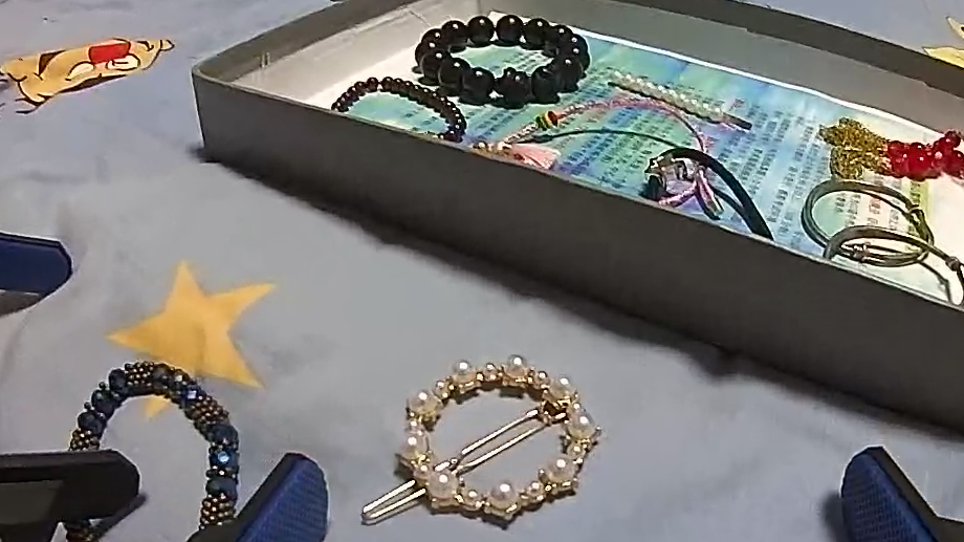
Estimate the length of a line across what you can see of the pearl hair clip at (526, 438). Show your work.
Physical span ≈ 4.0 cm
Edges: (404, 440), (598, 438)
Apparent span = √((598 - 404)² + (440 - 438)²) = 194 px
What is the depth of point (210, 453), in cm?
12.8
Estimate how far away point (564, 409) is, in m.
0.13
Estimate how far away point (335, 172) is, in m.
0.18
